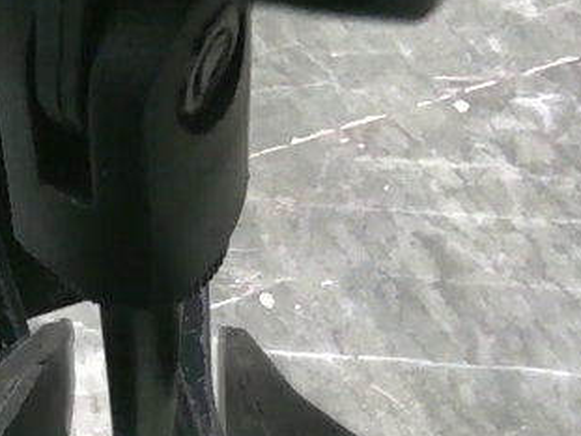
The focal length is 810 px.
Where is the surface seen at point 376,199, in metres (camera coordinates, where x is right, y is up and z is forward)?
(0.040, 0.009, 0.410)

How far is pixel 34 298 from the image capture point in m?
0.164

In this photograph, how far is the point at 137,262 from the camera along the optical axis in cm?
9.5

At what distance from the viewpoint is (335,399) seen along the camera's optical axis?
1.180ft

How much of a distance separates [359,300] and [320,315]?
19 mm

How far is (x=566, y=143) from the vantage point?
1.350 feet

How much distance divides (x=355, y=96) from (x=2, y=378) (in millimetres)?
355

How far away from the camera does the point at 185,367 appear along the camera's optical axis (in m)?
0.171

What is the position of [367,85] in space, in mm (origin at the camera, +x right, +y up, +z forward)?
(39, 71, 447)

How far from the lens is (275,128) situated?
44.0 cm

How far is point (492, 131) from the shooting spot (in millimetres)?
421

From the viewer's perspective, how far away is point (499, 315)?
14.59 inches

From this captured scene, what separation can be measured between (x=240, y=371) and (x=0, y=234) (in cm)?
6.3

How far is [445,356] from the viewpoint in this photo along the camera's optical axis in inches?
14.33

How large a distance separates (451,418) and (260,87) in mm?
208

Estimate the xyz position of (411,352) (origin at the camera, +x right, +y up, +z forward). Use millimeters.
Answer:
(52, -60, 366)
